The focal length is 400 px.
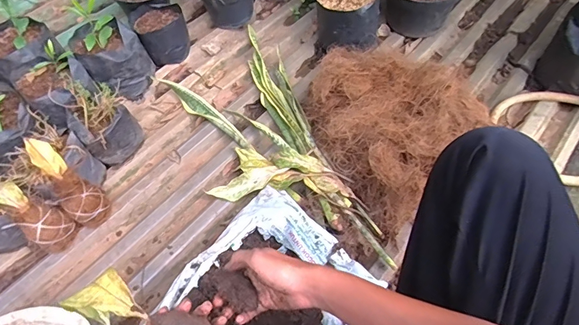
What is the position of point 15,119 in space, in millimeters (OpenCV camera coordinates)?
(-574, -92, 844)

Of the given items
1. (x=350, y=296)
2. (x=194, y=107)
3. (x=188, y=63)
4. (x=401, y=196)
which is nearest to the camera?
(x=350, y=296)

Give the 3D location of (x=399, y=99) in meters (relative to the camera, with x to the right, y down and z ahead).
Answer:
(0.232, -0.134, 0.838)

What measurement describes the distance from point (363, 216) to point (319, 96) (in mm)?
262

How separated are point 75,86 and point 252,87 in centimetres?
39.2

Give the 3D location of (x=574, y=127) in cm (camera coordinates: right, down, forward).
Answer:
(64.5, -8.1, 89.9)

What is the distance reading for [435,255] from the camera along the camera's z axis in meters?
0.46

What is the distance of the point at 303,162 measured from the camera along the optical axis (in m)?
0.83

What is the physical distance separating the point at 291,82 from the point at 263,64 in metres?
0.09

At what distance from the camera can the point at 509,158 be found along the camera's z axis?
0.40 metres

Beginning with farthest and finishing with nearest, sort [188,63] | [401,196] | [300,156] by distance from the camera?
[188,63] → [300,156] → [401,196]

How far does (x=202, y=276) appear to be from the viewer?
717mm

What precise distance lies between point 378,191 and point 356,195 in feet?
0.18

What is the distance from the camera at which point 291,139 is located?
892 millimetres

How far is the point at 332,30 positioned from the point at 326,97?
24.7cm

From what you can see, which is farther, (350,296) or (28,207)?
(28,207)

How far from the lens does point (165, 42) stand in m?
1.01

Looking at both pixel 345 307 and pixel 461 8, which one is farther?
pixel 461 8

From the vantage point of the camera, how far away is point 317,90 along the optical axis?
836 mm

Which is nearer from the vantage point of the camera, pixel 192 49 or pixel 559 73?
pixel 559 73

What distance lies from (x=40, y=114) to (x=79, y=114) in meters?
0.08

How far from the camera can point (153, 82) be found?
101.3 centimetres

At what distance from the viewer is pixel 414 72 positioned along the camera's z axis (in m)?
0.87
